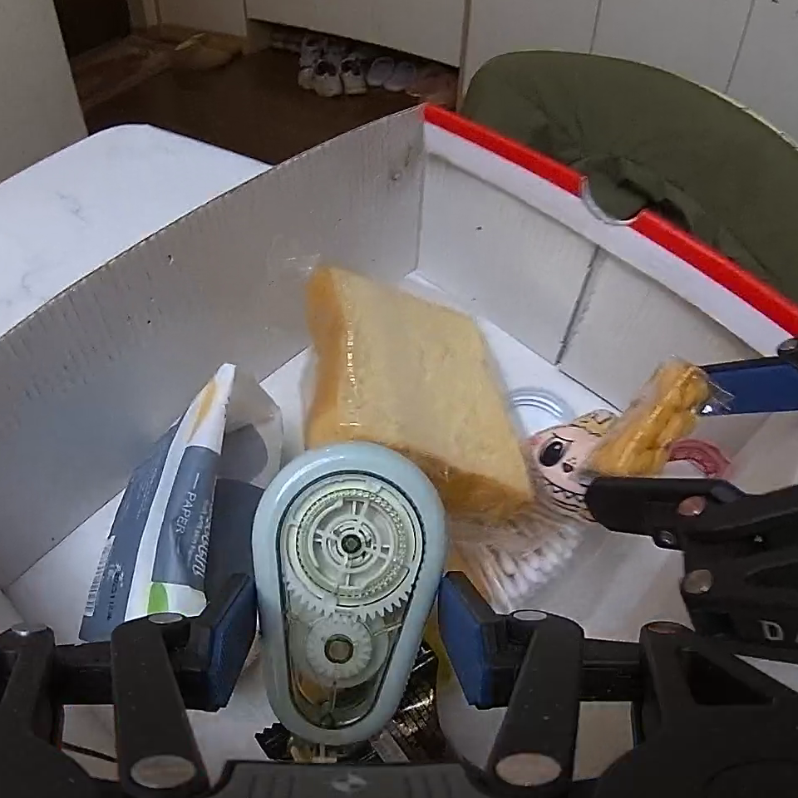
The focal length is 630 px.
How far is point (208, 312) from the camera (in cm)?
24.4
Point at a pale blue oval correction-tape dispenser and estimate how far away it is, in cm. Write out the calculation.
Pixel: (351, 521)
Edge pixels: (341, 444), (366, 739)
Apparent span = √((366 − 341)² + (739 − 444)²) = 296 px
True span ≈ 7.0 cm
Depth = focal length × true span / apparent span = 630 × 7.0 / 296 = 14.9 cm
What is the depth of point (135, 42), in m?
2.339
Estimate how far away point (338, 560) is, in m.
0.143
